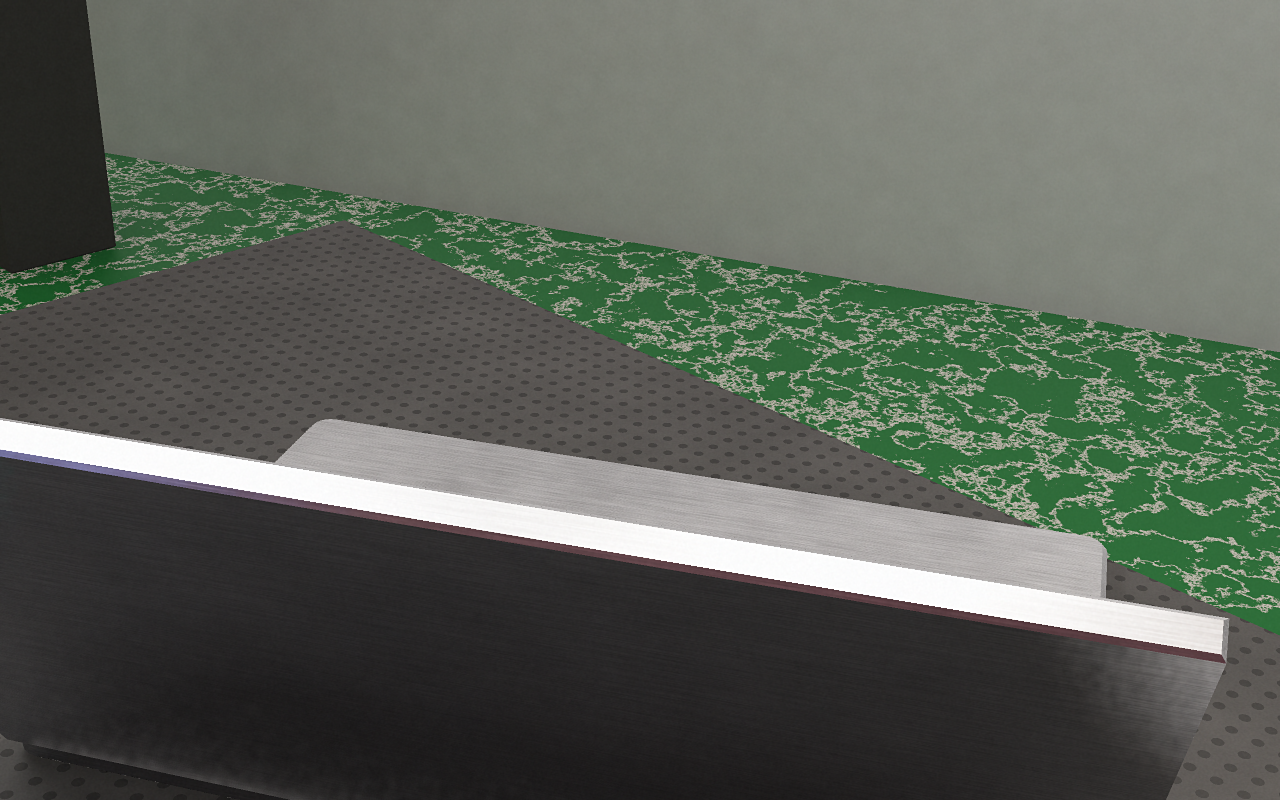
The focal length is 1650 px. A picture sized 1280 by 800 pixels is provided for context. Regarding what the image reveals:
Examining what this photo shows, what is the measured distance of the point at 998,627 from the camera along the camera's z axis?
27.0cm

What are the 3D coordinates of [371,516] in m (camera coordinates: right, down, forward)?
(-0.048, 0.021, 0.294)

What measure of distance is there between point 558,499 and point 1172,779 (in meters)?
0.344

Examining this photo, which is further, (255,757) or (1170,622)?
(255,757)

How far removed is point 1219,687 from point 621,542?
0.334 m

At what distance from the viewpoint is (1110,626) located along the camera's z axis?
0.266 meters

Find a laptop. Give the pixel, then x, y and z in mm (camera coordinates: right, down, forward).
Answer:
[561,632], at (-15, 45, 318)

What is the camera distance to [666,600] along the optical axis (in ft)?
0.962

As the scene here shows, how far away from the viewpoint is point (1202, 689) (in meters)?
0.271

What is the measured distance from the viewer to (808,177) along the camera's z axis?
9.503 ft

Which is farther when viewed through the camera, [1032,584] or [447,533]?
[1032,584]

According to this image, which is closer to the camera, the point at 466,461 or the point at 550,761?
the point at 550,761

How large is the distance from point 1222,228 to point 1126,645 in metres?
2.568

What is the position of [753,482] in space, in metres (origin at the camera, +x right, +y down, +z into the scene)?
(0.046, 0.033, 0.663)

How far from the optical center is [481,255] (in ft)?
9.845

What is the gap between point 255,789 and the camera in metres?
0.474

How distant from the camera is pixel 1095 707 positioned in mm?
287

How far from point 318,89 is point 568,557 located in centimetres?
304.7
